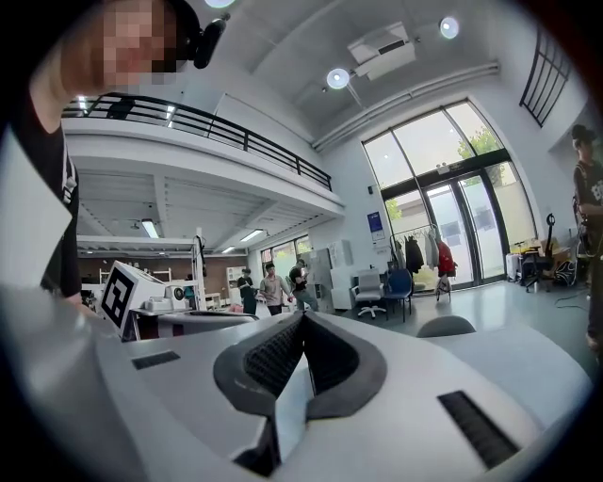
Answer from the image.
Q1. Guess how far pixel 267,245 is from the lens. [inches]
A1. 225.7 in.

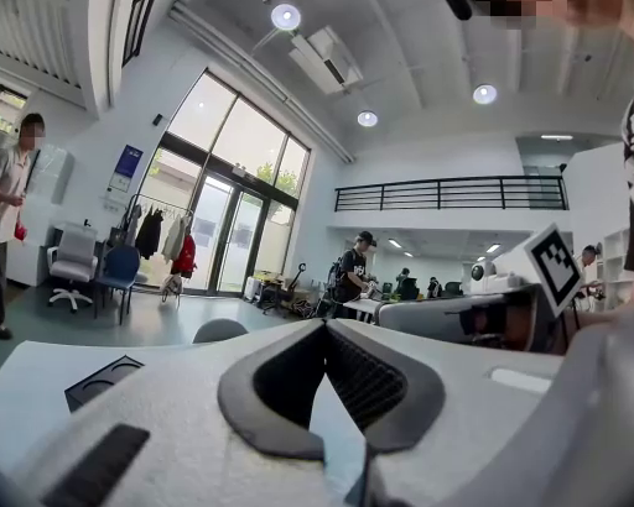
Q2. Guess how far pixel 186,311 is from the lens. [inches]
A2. 101.6 in.

